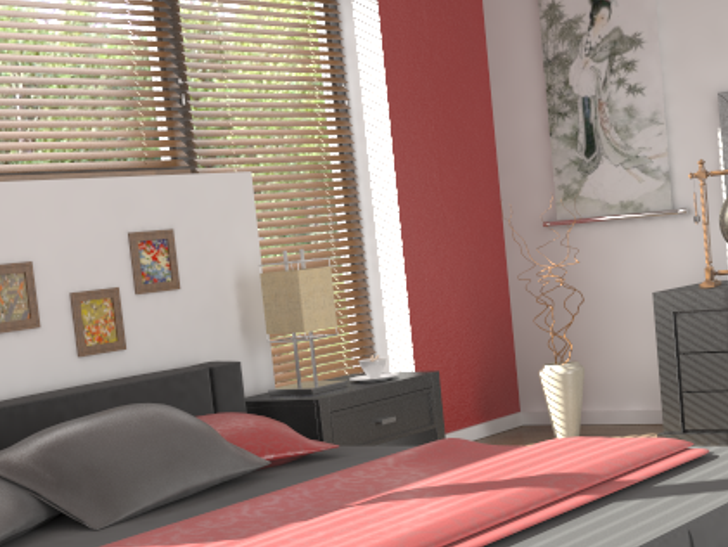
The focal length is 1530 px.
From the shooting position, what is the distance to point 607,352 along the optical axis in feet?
22.1

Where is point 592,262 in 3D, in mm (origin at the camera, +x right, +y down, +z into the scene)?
(1006, -49, 6745)

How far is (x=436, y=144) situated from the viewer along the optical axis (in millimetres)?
6622

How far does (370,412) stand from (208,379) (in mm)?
604

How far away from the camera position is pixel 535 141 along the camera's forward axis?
271 inches

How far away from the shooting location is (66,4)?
5.28 metres

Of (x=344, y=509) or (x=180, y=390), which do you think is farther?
(x=180, y=390)

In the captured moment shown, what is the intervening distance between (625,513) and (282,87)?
3.30 m

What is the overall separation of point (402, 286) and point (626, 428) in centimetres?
117

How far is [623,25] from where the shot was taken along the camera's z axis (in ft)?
21.5

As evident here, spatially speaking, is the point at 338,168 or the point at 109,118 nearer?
the point at 109,118

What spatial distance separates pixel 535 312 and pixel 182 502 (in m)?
3.30

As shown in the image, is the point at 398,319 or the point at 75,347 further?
the point at 398,319

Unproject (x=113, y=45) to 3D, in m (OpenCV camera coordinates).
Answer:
(-0.87, -0.79, 5.49)

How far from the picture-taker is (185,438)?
13.3 feet

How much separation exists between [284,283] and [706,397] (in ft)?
5.76

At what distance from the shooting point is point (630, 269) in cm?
663

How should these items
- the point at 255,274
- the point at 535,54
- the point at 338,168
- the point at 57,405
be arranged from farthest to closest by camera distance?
the point at 535,54, the point at 338,168, the point at 255,274, the point at 57,405

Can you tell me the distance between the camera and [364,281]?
6469mm

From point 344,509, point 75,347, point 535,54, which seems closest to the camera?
point 344,509

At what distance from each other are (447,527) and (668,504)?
533 millimetres

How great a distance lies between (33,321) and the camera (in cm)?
466

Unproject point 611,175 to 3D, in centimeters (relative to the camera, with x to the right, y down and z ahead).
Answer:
(107, -42, 664)
